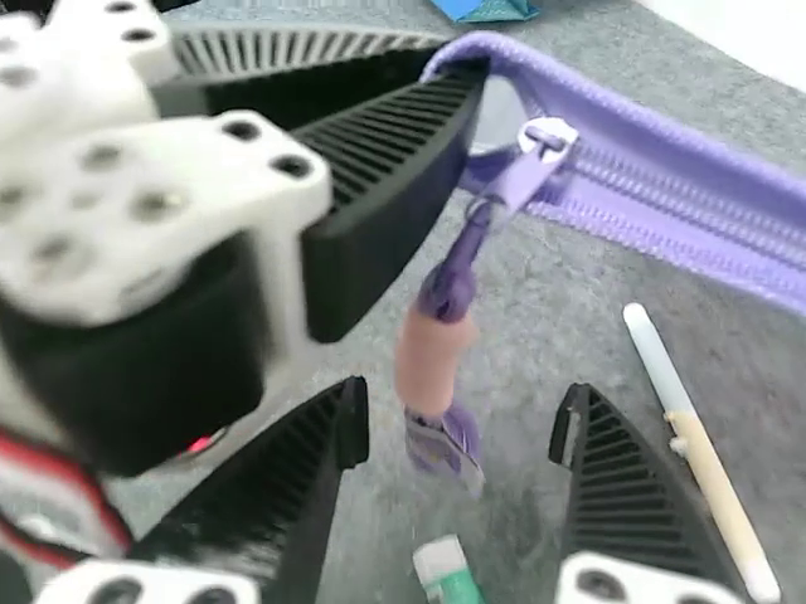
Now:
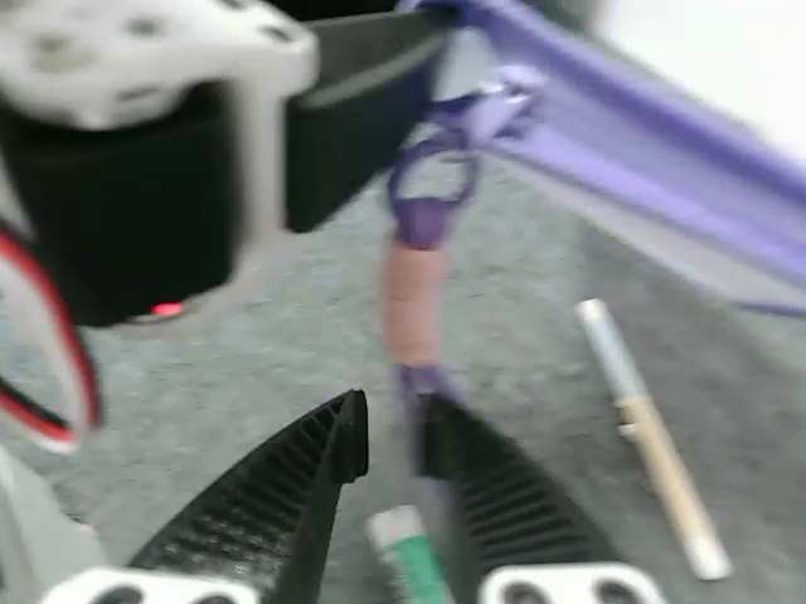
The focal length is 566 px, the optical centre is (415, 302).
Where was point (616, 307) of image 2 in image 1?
[661, 309]
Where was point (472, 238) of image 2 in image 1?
[507, 242]
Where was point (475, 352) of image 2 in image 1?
[514, 366]
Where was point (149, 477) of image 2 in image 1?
hidden
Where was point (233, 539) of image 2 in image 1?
on the gripper
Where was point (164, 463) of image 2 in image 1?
hidden
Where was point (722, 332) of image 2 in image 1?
[777, 333]
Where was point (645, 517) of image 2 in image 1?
hidden
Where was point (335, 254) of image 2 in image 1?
hidden
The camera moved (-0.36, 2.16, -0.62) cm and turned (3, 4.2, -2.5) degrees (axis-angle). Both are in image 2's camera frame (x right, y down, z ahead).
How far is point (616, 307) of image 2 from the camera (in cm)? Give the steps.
Same point in image 1: (661, 309)
Lens distortion: small
Corrected for the turn = (661, 309) rotated by (-3, -4.2, 2.5) degrees = (612, 348)
Parallax in y = 348 − 307 = 41 px
Pixels from centre = 348 − 302 = 46 px
Depth = (focal length × move down − pixels from centre × move ahead) ÷ parallax = (566 × 2.16 − 46 × (-0.62)) ÷ 41 = (1222.56 − (-28.52)) ÷ 41 = 1251.08 ÷ 41 = 30.5 cm
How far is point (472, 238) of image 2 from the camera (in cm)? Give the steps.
Same point in image 1: (507, 242)
Lens distortion: small
Corrected for the turn = (507, 242) rotated by (-3, -4.2, 2.5) degrees = (466, 275)
Parallax in y = 275 − 238 = 37 px
Pixels from centre = 275 − 302 = -27 px
Depth = (focal length × move down − pixels from centre × move ahead) ÷ parallax = (566 × 2.16 − (-27) × (-0.62)) ÷ 37 = (1222.56 − 16.74) ÷ 37 = 1205.82 ÷ 37 = 32.6 cm
